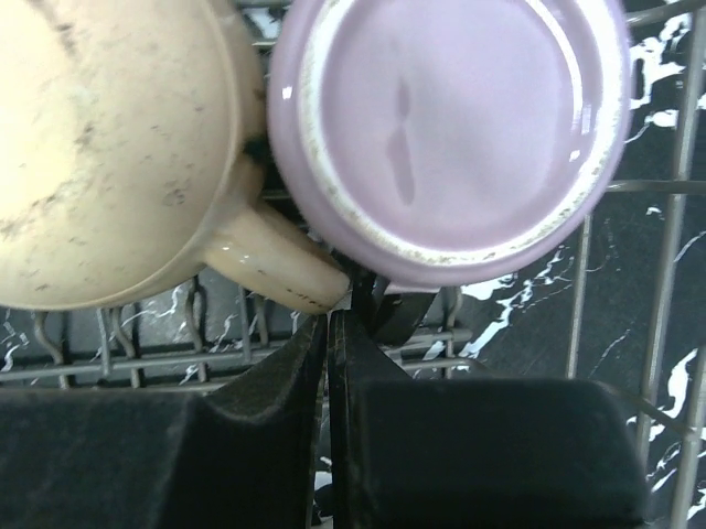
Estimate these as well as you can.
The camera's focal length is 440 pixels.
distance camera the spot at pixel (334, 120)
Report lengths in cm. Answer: ~9.0 cm
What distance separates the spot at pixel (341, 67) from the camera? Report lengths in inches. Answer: ~3.5 in
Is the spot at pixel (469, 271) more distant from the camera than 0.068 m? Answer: yes
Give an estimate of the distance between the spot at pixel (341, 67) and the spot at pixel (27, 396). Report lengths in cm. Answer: ~7.8 cm
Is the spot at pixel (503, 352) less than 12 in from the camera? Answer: yes
